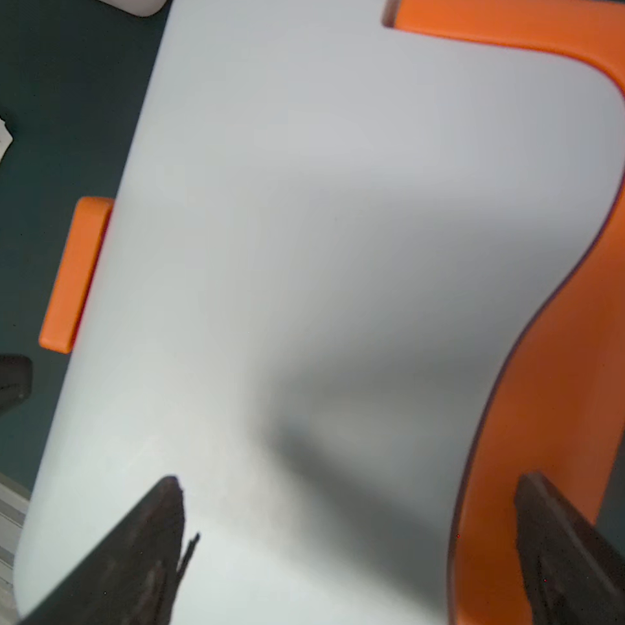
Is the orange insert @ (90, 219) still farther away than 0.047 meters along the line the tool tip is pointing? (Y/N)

Y

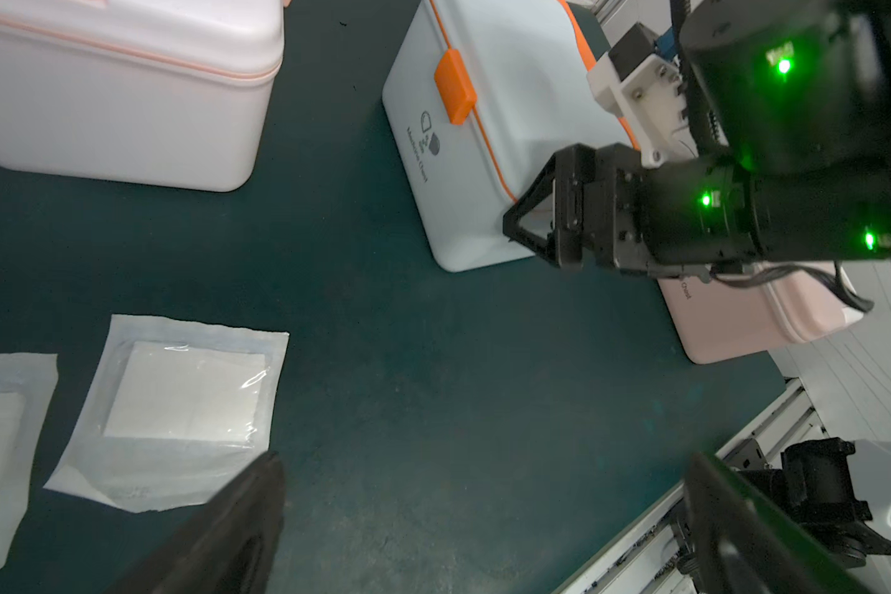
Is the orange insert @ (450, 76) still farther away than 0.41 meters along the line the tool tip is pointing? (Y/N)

N

